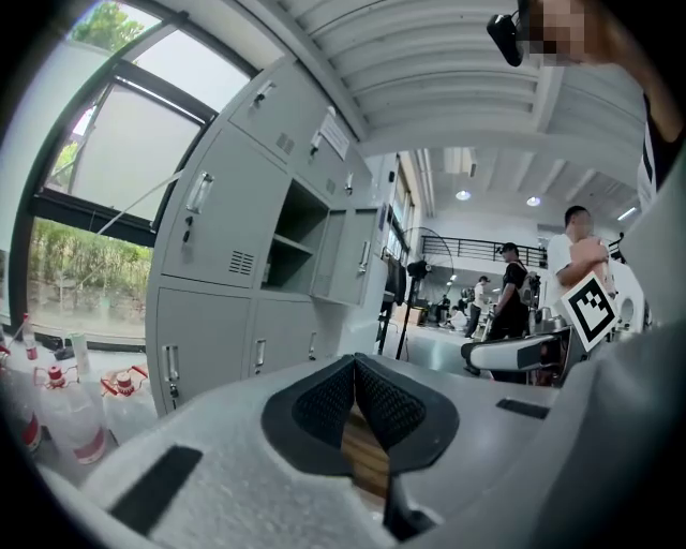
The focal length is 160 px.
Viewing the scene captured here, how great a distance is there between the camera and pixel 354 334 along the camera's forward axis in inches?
39.09

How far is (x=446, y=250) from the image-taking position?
5.553 meters

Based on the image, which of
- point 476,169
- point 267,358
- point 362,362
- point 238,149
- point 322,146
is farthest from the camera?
point 476,169

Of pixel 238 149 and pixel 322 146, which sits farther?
pixel 322 146

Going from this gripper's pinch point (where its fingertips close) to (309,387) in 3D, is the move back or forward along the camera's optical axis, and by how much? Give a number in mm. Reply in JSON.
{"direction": "back", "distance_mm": 43}

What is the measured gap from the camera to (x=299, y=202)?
0.723m

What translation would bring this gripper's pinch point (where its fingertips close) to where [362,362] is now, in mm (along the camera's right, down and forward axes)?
(3, 4, -13)

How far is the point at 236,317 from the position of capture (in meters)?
0.434

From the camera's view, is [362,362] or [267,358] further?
[267,358]

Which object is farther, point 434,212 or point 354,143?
point 434,212

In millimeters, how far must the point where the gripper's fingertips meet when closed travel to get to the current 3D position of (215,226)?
469

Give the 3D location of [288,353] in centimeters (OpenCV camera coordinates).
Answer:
(-24.5, 33.6, 62.9)

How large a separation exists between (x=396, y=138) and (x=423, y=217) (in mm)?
5389

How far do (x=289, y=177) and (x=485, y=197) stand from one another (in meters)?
7.055

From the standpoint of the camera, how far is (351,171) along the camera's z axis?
83.9 centimetres

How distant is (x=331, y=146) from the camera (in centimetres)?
67.0

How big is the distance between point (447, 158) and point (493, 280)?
451.5 centimetres

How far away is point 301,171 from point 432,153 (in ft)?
17.096

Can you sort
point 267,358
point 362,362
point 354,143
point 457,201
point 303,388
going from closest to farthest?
point 303,388
point 362,362
point 267,358
point 354,143
point 457,201

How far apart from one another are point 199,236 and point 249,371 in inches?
18.38

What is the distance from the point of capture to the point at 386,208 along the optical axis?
2.554m

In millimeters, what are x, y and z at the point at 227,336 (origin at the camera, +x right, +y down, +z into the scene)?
(-360, 187, 411)

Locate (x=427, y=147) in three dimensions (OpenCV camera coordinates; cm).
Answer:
(87.6, -138.4, 138.5)

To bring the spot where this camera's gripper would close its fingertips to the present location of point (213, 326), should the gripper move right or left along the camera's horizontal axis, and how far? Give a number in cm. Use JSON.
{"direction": "left", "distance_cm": 38.4}

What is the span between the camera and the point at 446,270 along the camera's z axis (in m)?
5.496

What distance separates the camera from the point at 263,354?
522 millimetres

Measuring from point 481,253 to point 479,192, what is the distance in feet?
7.499
